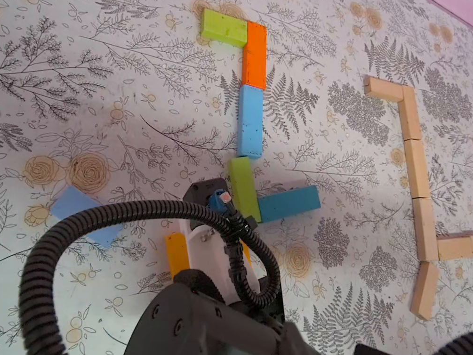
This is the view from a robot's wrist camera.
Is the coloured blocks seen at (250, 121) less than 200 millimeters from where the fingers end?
Nope
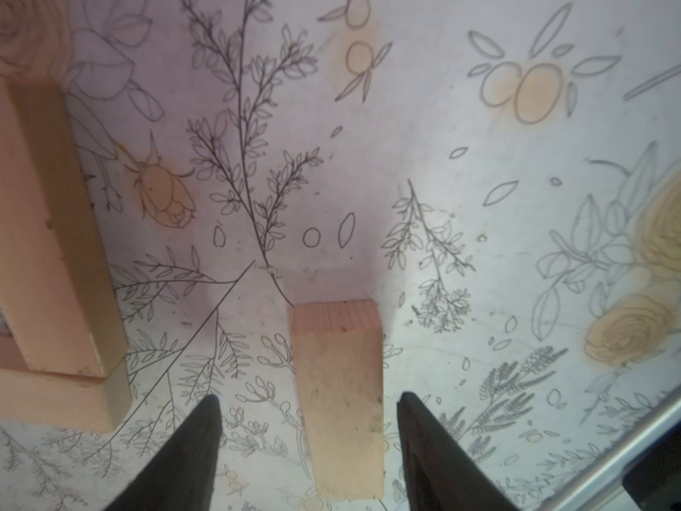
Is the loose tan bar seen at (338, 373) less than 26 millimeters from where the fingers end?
Yep
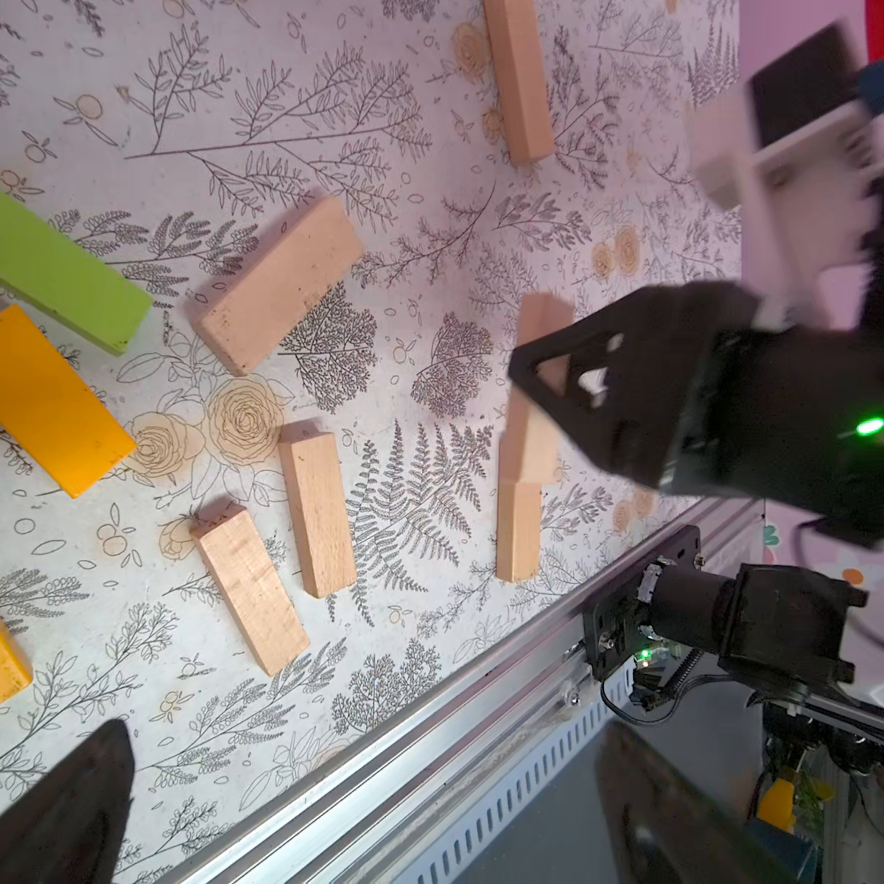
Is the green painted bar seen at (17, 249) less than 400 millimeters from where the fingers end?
Yep
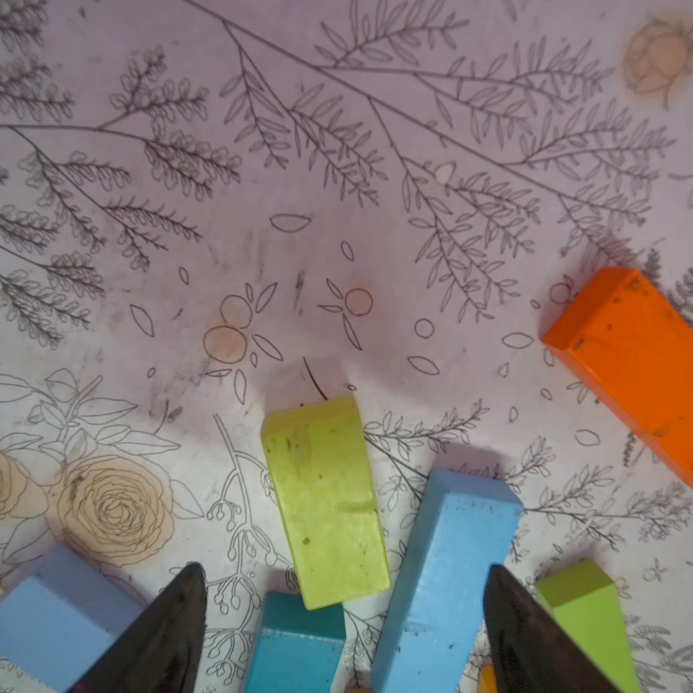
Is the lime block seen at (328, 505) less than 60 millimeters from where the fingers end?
Yep
